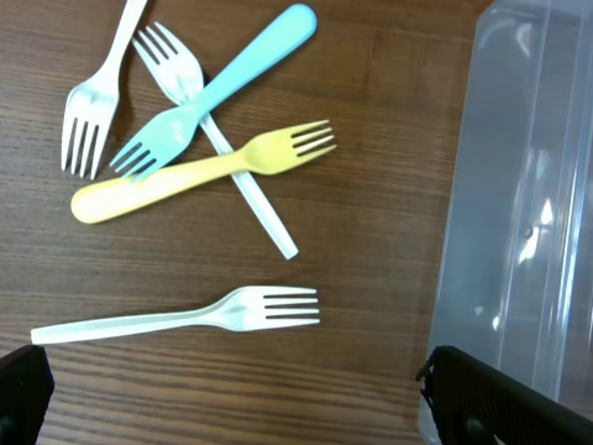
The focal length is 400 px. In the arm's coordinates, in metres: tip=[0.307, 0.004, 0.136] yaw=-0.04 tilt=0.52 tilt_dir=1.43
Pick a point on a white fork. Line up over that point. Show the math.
White fork: at (246, 309)
Where the gripper would land: (226, 294)
Offset right in the picture: about 0.012 m
Offset up in the picture: about -0.009 m
Picture right, in the arm's axes = (cos(yaw), sin(yaw)) = (cos(-0.04), sin(-0.04)) = (0.999, -0.040)
Picture up, in the arm's axes = (-sin(yaw), cos(yaw)) = (0.040, 0.999)
Move = offset right * picture right + offset up * picture up = 0.012 * (0.999, -0.040) + (-0.009) * (0.040, 0.999) = (0.012, -0.009) m
Goal = tip + move = (0.307, 0.004) + (0.012, -0.009) = (0.319, -0.005) m
Distance to move = sqrt(0.012^2 + (-0.009)^2) = 0.015 m
Lined up already (within 0.02 m)? 0.015 < 0.02, so yes
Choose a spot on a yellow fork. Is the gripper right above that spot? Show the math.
Yellow fork: at (271, 155)
Where the gripper would land: (226, 294)
Offset right in the picture: about 0.026 m
Offset up in the picture: about 0.084 m
Picture right, in the arm's axes = (cos(yaw), sin(yaw)) = (cos(-0.04), sin(-0.04)) = (0.999, -0.040)
Picture up, in the arm's axes = (-sin(yaw), cos(yaw)) = (0.040, 0.999)
Move = offset right * picture right + offset up * picture up = 0.026 * (0.999, -0.040) + 0.084 * (0.040, 0.999) = (0.029, 0.083) m
Goal = tip + move = (0.307, 0.004) + (0.029, 0.083) = (0.336, 0.087) m
Distance to move = sqrt(0.029^2 + 0.083^2) = 0.088 m
Lined up (within 0.02 m)? 0.088 >= 0.02, so no
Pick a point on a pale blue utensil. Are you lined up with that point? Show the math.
Pale blue utensil: at (161, 141)
Where the gripper would land: (226, 294)
Offset right in the picture: about -0.039 m
Offset up in the picture: about 0.090 m
Picture right, in the arm's axes = (cos(yaw), sin(yaw)) = (cos(-0.04), sin(-0.04)) = (0.999, -0.040)
Picture up, in the arm's axes = (-sin(yaw), cos(yaw)) = (0.040, 0.999)
Move = offset right * picture right + offset up * picture up = -0.039 * (0.999, -0.040) + 0.090 * (0.040, 0.999) = (-0.035, 0.091) m
Goal = tip + move = (0.307, 0.004) + (-0.035, 0.091) = (0.272, 0.095) m
Distance to move = sqrt((-0.035)^2 + 0.091^2) = 0.097 m
Lined up (within 0.02 m)? 0.097 >= 0.02, so no
